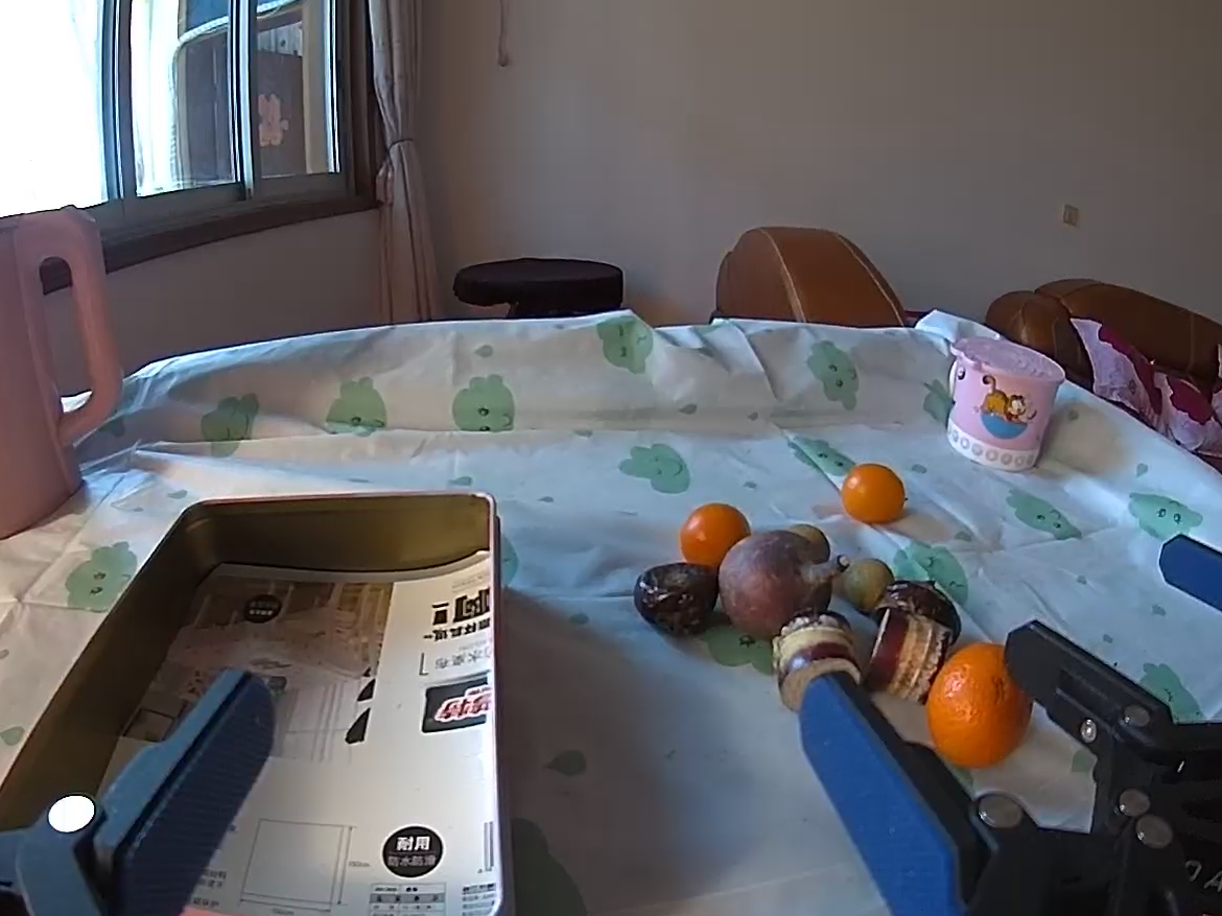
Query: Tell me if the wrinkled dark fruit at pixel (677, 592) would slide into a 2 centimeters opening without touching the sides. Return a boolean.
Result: false
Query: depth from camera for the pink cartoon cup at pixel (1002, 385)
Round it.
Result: I'd say 38 centimeters.
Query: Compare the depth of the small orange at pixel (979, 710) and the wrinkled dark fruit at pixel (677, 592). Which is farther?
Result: The wrinkled dark fruit, it's more distant.
